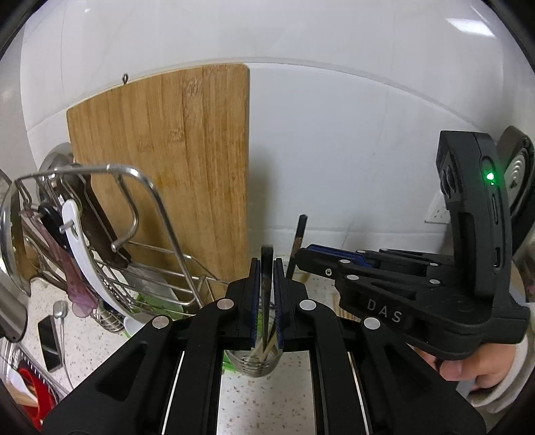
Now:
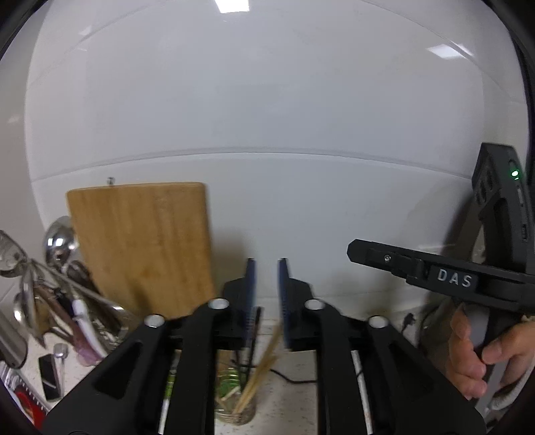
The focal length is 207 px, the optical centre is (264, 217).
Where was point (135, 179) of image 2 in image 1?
hidden
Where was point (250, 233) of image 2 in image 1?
[276, 151]
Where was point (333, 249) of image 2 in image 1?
[361, 177]
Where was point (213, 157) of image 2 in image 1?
hidden
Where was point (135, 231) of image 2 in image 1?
[151, 129]
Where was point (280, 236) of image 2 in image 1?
[308, 156]
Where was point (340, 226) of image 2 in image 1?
[370, 152]
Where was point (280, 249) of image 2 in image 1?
[306, 172]
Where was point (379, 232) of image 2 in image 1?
[406, 166]
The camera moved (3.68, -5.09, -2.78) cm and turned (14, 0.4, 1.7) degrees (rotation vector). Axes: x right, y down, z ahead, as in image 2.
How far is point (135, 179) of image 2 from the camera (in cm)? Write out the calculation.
Match in image 1: hidden, so can't triangulate
Depth ≈ 30.4 cm
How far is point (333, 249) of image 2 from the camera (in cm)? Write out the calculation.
Match in image 1: (361, 177)
Lens distortion: too large to triangulate
Depth ≈ 36.0 cm
